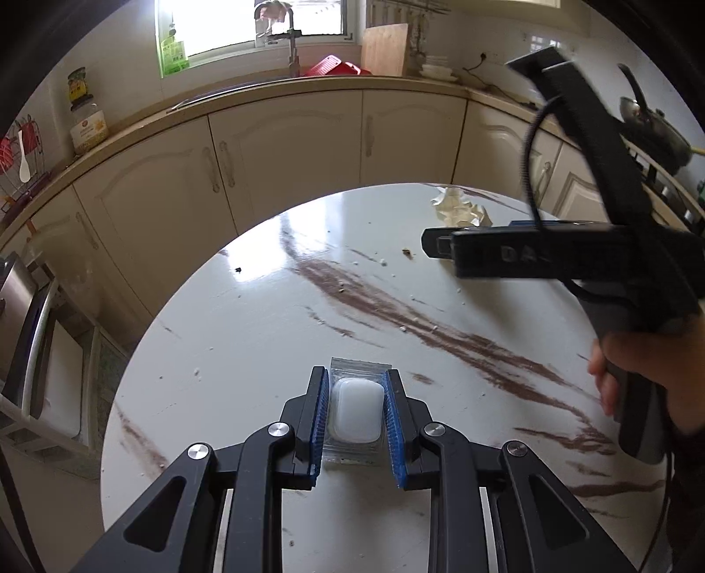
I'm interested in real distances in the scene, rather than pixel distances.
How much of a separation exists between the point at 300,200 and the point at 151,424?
2.474 feet

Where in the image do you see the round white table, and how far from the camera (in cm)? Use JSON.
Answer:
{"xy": [247, 335], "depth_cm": 16.7}

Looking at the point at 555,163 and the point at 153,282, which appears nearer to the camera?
the point at 555,163

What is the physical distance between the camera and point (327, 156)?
712mm

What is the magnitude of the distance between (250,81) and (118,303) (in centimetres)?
95.8

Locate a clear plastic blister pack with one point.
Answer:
[356,412]

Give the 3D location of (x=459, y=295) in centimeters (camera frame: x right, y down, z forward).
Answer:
(7.4, -0.7, 18.7)

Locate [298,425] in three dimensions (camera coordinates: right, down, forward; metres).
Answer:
(-0.018, 0.040, 0.087)

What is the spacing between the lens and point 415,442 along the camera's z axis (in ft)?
0.253

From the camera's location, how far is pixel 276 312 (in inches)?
7.03

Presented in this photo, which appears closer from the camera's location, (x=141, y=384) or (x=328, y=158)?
(x=141, y=384)

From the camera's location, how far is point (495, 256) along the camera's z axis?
109mm

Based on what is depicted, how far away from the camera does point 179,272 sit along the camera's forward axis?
0.735m

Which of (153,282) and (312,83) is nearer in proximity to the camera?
(312,83)

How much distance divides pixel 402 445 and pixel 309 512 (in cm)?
6.9

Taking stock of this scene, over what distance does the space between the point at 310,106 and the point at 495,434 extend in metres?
0.759

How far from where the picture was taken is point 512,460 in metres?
0.062

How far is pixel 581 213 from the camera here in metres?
0.568

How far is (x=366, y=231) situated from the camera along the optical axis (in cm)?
23.3
